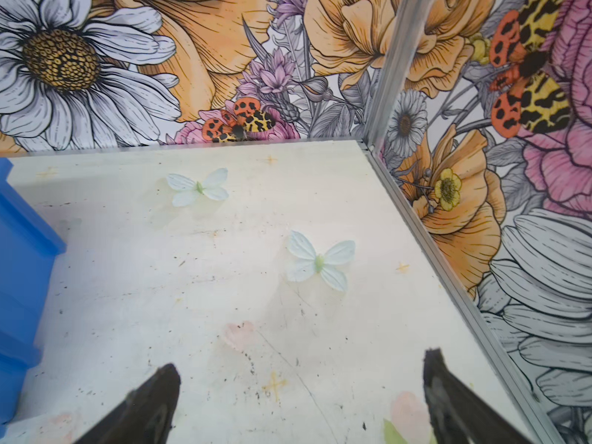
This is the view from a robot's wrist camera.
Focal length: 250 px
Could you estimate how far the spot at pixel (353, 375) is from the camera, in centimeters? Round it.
26 centimeters

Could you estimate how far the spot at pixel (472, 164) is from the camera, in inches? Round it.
14 inches

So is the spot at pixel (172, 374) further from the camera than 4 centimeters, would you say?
Yes

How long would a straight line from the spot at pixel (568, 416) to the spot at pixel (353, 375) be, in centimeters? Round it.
26 centimeters

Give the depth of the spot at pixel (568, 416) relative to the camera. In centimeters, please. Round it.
27 centimeters

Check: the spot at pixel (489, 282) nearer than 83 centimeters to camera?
Yes

